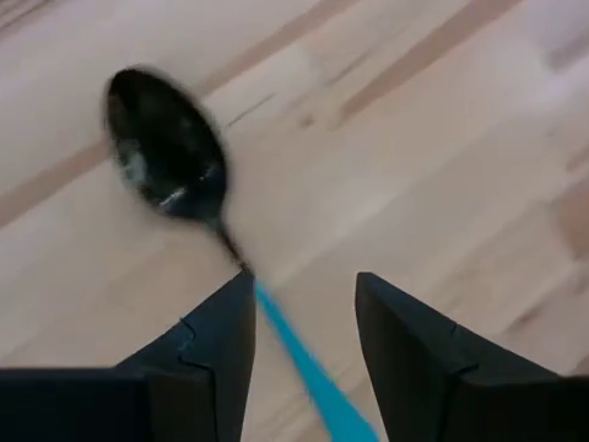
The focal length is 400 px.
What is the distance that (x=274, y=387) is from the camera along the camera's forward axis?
0.571 ft

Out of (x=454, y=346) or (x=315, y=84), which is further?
(x=315, y=84)

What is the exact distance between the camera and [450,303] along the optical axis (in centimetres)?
19.5

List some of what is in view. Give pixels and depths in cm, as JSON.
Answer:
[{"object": "dark bowl", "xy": [166, 146], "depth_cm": 14.1}, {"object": "blue handle", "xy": [303, 361], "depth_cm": 17.7}]

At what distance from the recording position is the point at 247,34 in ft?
0.55

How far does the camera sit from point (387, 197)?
185 millimetres

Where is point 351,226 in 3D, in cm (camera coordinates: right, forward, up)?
(2.5, 18.1, -0.3)

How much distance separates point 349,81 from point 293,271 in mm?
88

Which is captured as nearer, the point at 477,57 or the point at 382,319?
the point at 382,319

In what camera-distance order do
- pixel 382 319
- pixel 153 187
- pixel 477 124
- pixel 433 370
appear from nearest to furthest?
pixel 433 370, pixel 382 319, pixel 153 187, pixel 477 124

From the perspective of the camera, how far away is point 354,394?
0.18 metres

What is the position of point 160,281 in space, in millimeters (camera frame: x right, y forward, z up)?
(-56, 161, -25)

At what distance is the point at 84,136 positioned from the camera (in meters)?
0.15

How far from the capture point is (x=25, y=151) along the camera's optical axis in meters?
0.15

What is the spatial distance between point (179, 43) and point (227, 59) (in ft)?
0.07

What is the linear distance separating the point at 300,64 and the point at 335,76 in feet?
0.06

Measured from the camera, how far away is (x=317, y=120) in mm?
176

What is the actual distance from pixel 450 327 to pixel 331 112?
12.4cm
